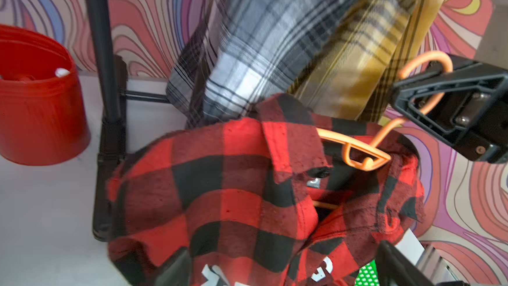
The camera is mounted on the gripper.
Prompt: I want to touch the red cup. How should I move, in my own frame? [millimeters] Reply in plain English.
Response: For the tool tip to get to the red cup, move it 292 mm to the left, 20 mm up and 185 mm forward.

